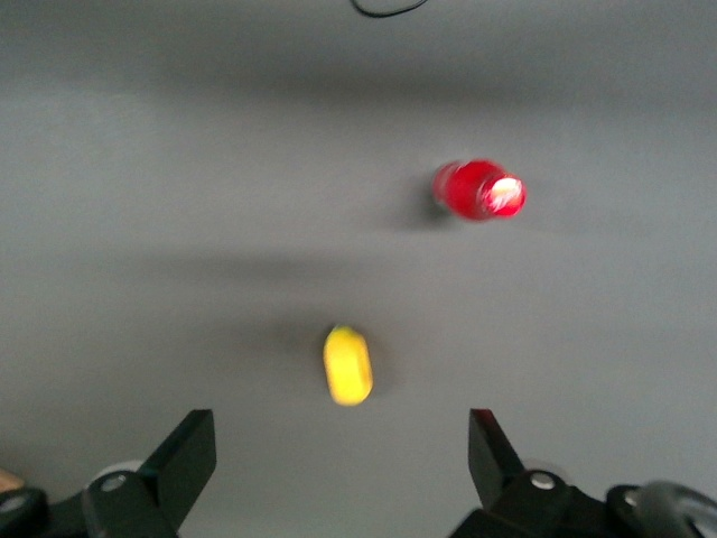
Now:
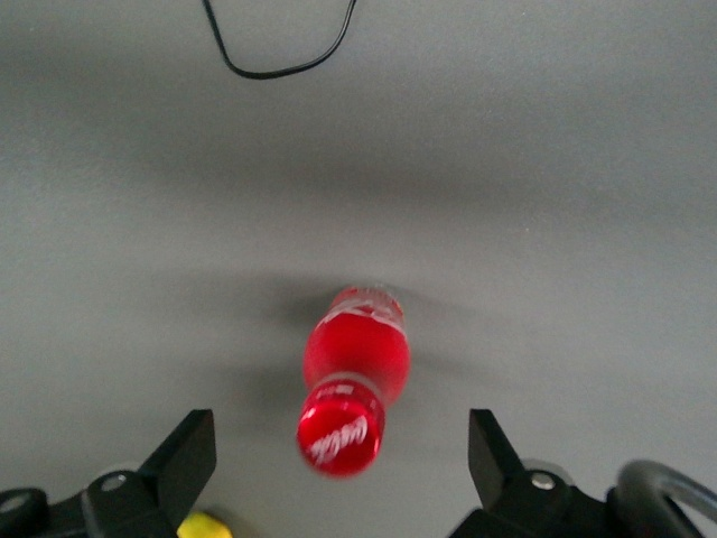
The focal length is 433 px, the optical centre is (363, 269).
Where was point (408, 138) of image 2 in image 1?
[482, 58]
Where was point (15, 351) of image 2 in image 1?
[210, 222]
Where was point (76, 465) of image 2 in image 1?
[256, 299]
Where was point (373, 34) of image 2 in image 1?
out of view
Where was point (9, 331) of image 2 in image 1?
[205, 208]
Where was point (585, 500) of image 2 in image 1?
on the gripper
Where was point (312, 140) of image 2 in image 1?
[415, 62]
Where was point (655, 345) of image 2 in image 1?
[644, 197]
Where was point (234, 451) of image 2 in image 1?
[364, 282]
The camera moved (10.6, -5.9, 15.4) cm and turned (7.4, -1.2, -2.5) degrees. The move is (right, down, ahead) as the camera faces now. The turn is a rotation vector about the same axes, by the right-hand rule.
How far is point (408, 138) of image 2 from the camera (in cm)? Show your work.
Same point in image 1: (482, 58)
Lens distortion: small
With the camera's turn undone = (482, 58) rotated by (-7.4, 1.2, 2.5) degrees = (493, 128)
Shift in x = 493 − 408 = 85 px
Pixels from centre = 493 − 363 = 130 px
Depth = (focal length × move right − pixels from centre × move ahead) ÷ shift = (433 × 10.6 − 130 × 15.4) ÷ 85 = (4589.8 − 2002) ÷ 85 = 2587.8 ÷ 85 = 30.4 cm
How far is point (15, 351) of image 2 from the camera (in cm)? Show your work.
Same point in image 1: (210, 222)
Lens distortion: small
With the camera's turn undone = (210, 222) rotated by (-7.4, 1.2, 2.5) degrees = (222, 272)
Shift in x = 222 − 15 = 207 px
Pixels from centre = 222 − 363 = -141 px
Depth = (focal length × move right − pixels from centre × move ahead) ÷ shift = (433 × 10.6 − (-141) × 15.4) ÷ 207 = (4589.8 − (-2171.4)) ÷ 207 = 6761.2 ÷ 207 = 32.7 cm
